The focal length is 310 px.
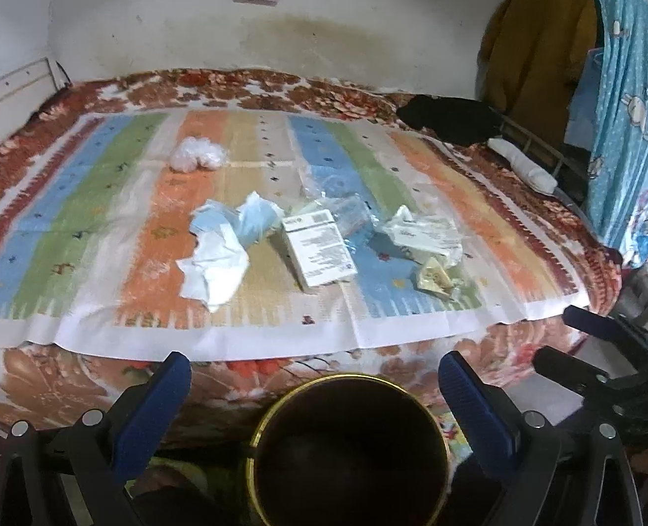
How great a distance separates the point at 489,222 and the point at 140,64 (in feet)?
4.735

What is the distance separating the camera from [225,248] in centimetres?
37.3

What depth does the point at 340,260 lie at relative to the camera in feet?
1.286

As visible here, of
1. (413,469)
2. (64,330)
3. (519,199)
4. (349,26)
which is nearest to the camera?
(64,330)

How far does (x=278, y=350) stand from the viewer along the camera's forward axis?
0.327 meters

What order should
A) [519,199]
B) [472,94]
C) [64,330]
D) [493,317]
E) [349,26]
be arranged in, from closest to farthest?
[64,330] < [493,317] < [519,199] < [349,26] < [472,94]

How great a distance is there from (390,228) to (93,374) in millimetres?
443

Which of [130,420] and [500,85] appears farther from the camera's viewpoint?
[500,85]

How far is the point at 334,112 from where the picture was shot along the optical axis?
1.061 meters

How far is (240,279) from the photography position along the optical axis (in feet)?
1.214

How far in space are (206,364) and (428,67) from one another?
1558 millimetres

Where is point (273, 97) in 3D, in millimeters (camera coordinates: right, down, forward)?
(-186, -627, 1021)

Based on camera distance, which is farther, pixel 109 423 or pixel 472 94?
pixel 472 94

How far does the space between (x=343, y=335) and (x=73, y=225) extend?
461mm

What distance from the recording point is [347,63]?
116.0cm

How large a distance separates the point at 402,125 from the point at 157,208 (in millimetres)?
1022

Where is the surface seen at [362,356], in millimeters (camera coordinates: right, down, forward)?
(47, 114, 358)

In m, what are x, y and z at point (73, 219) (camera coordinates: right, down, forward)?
(-0.423, -0.078, 0.383)

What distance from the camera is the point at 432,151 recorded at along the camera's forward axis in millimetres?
1009

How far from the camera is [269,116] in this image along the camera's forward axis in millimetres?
889

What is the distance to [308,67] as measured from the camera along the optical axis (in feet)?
3.763

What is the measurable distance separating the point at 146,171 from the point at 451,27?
1.489m

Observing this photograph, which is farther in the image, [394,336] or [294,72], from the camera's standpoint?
[294,72]
